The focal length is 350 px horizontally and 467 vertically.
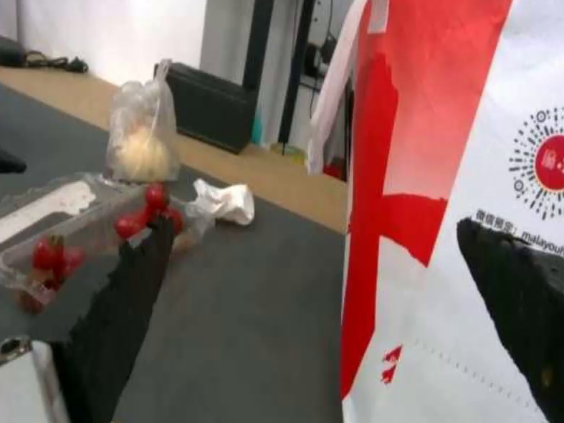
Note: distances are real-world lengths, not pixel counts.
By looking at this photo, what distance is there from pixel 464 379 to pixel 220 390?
18.0 centimetres

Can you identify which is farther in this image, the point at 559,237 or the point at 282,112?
the point at 282,112

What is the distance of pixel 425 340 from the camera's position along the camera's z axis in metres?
0.210

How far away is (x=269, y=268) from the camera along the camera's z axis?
0.437 m

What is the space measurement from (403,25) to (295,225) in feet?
1.136

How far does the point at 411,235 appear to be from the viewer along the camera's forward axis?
213mm

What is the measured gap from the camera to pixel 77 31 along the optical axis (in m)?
0.976

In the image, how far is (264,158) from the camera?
79.5 cm

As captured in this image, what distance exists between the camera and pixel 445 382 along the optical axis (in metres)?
0.209

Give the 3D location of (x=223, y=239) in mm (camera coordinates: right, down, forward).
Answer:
(-76, 28, 459)

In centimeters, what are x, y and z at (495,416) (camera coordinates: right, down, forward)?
(12.9, 9.3, 20.2)

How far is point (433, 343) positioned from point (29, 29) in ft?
4.070

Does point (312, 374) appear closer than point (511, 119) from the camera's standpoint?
No

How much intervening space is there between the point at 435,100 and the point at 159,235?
16.9cm

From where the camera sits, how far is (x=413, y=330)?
0.700 ft

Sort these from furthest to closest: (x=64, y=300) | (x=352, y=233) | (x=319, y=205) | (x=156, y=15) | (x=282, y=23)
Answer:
(x=282, y=23) → (x=156, y=15) → (x=319, y=205) → (x=352, y=233) → (x=64, y=300)

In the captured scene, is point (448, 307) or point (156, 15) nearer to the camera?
point (448, 307)

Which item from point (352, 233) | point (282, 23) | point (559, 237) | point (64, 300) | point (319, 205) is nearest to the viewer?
point (64, 300)

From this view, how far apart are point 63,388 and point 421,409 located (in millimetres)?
209

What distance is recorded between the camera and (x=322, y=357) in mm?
338

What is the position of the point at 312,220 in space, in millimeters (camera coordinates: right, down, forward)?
(52, 12, 589)

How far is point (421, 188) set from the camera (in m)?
0.210

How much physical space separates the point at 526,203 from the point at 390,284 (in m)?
0.083
